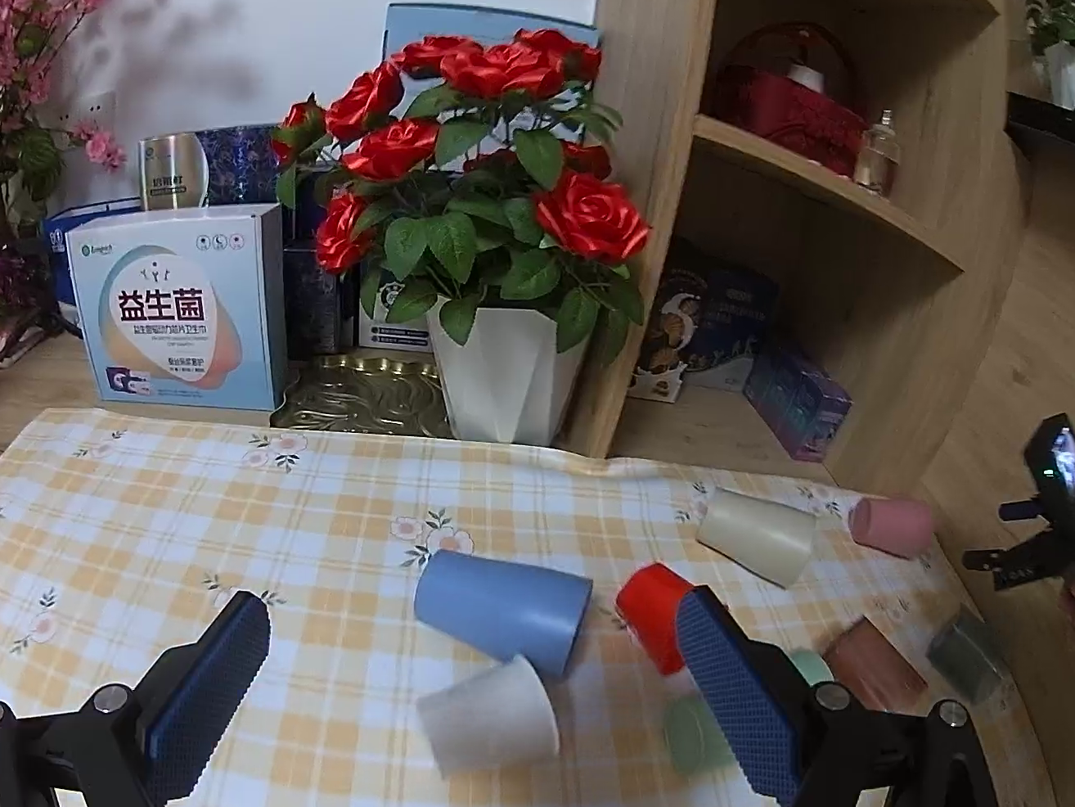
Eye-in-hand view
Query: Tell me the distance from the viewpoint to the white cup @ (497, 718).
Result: 9.1 in.
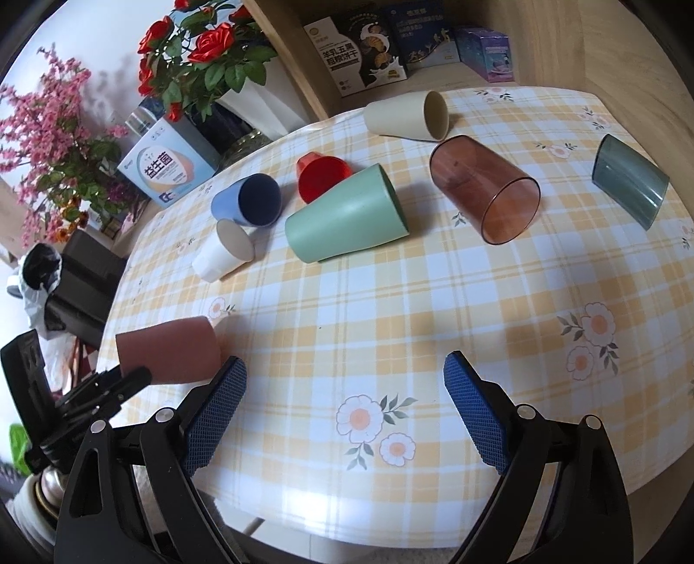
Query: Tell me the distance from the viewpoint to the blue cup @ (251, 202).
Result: 12.6 in.
